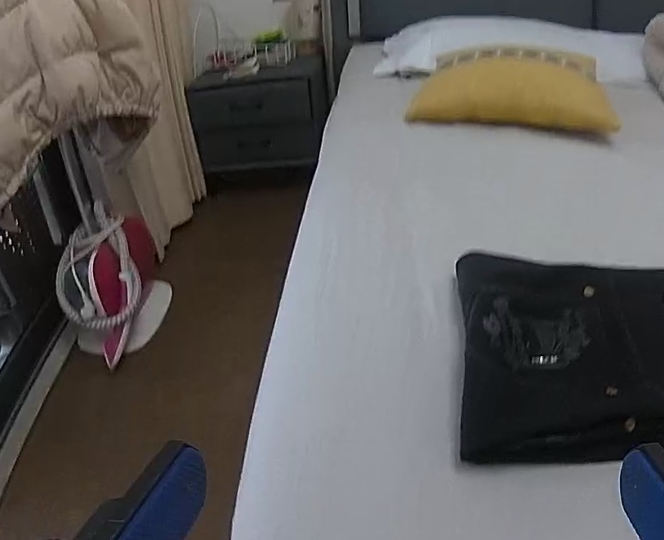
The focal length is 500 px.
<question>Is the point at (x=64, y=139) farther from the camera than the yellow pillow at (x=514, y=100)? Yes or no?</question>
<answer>yes</answer>
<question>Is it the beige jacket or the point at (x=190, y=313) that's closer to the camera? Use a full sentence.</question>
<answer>Between the point at (x=190, y=313) and the beige jacket, the nearer to the camera turns out to be the beige jacket.</answer>
